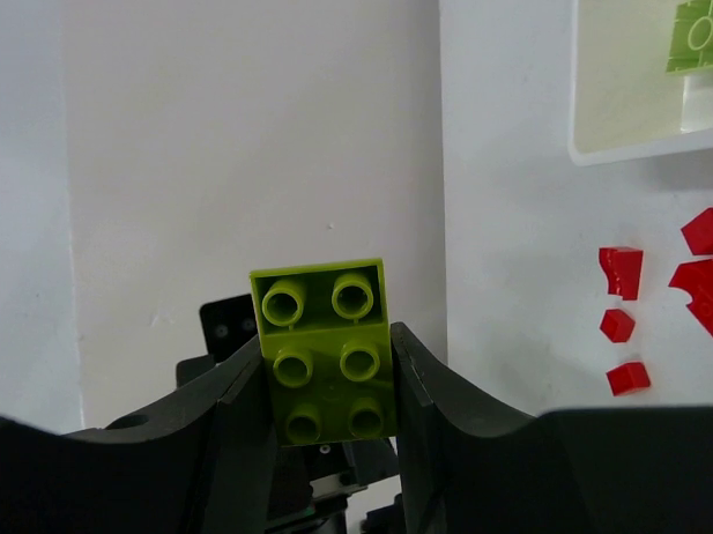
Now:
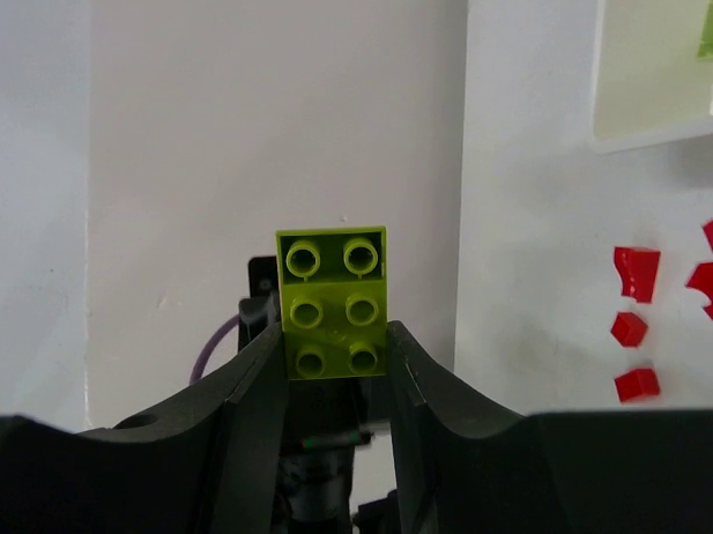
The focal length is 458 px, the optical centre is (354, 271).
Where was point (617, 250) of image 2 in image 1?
[602, 250]
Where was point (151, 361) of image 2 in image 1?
[146, 381]
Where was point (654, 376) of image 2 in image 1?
[644, 369]
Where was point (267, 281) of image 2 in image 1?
moved
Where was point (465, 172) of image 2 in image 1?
[447, 177]
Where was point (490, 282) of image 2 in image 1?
[479, 284]
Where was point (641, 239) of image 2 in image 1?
[624, 240]
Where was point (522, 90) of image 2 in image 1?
[501, 97]
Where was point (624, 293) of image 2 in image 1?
[611, 291]
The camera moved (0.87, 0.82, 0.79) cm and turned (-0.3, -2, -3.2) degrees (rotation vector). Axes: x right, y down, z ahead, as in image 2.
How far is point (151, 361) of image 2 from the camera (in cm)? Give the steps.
Same point in image 1: (146, 381)
Lens distortion: small
Corrected for the turn = (146, 381) rotated by (0.3, 2, 3.2) degrees = (160, 366)
Parallax in x = 160 - 151 = 9 px, too small to triangulate
Depth by eye ≈ 68.8 cm
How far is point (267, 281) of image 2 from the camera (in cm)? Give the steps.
Same point in image 1: it moved, so can't triangulate
Depth by eye ≈ 32.9 cm
